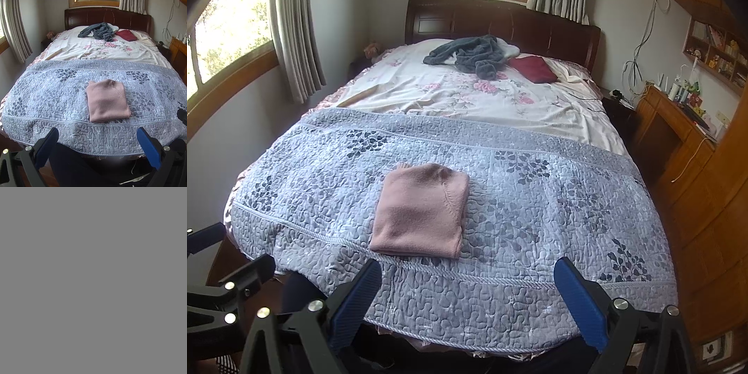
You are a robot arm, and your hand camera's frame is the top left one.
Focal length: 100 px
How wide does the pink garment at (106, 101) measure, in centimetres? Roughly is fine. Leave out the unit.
21
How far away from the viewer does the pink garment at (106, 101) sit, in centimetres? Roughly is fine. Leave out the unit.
50
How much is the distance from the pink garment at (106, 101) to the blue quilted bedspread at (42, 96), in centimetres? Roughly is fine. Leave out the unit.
41
